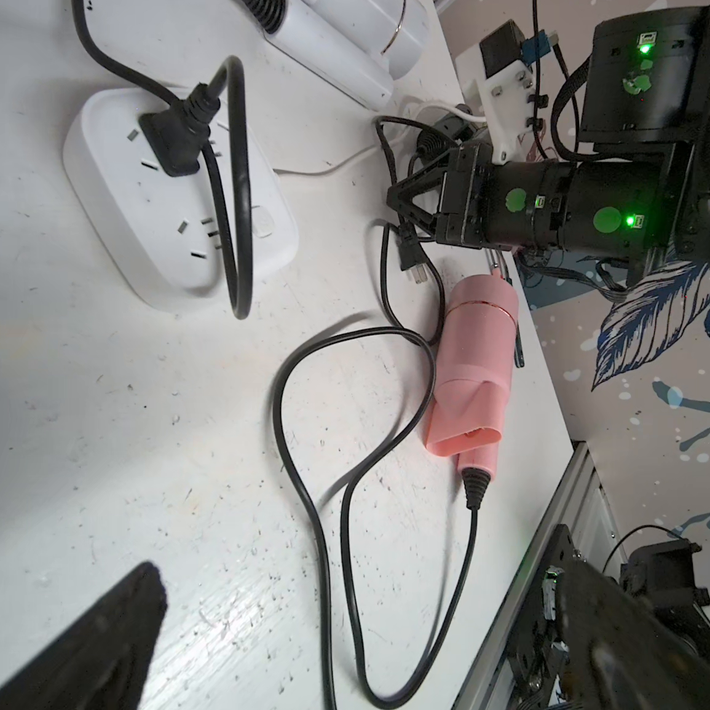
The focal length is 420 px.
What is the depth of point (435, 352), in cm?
39.0
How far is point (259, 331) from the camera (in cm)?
24.7
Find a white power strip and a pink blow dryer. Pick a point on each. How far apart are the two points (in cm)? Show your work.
White power strip: pixel (151, 211), depth ≈ 18.4 cm
Pink blow dryer: pixel (475, 358), depth ≈ 33.5 cm
Difference across the image ≈ 19.7 cm
Depth difference = 33.5 − 18.4 = 15.1 cm
Straight-line distance = √(difference across the image² + depth difference²) = √(19.7² + 15.1²) = 24.8 cm
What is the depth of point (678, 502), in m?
0.616
